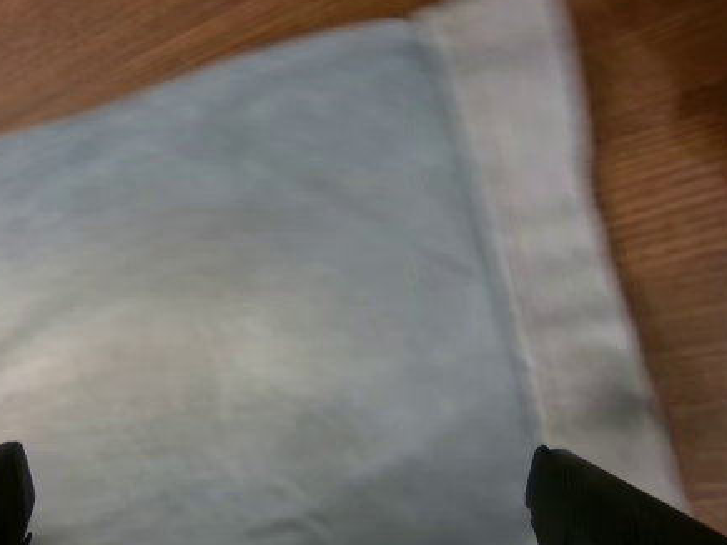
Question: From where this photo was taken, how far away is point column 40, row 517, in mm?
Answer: 255 mm

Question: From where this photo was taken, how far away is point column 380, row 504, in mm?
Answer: 214 mm

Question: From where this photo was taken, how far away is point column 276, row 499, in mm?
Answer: 224 mm

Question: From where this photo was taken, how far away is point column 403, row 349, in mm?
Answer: 210 mm

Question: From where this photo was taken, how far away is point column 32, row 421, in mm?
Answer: 255 mm

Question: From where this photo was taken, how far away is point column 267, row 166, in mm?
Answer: 222 mm

